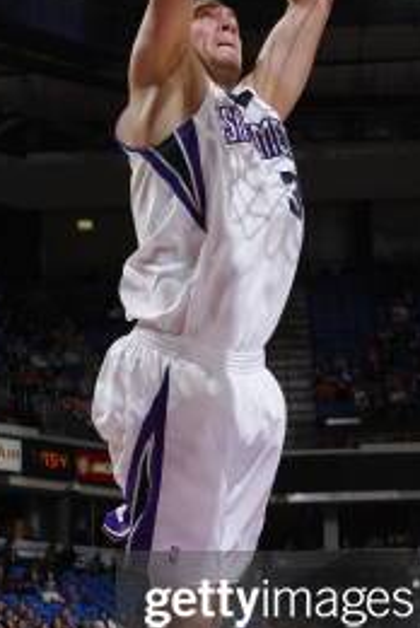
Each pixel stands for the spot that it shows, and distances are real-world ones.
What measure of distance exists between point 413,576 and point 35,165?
80.4ft

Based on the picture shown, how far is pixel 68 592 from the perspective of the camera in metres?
26.5

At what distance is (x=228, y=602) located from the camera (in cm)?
314

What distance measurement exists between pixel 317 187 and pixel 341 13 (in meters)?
6.43

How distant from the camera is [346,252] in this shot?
36.3 meters

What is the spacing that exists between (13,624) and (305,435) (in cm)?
1079

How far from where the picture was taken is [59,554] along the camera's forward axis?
94.0 feet

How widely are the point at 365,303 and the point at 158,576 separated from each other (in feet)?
104

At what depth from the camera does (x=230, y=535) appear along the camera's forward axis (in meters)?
3.12

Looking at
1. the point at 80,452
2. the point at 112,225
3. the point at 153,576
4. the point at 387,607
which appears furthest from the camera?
the point at 112,225

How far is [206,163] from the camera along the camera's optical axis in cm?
315

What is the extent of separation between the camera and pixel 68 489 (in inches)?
1179

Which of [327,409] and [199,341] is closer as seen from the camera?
[199,341]

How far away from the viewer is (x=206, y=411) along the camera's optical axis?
10.3 ft

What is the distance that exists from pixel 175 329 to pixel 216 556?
1.34ft

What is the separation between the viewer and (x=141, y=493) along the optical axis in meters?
3.12

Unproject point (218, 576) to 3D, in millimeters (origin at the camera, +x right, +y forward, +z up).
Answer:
(14, 3060, -448)

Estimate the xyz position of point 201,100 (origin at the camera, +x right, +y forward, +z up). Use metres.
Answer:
(-0.01, 3.18, 0.38)

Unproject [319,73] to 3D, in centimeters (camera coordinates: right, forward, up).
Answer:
(202, 3325, 441)

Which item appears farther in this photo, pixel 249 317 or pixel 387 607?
pixel 387 607

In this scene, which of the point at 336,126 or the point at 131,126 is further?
the point at 336,126

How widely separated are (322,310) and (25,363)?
252 inches

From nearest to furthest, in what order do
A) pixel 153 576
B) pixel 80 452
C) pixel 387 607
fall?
pixel 153 576 < pixel 387 607 < pixel 80 452
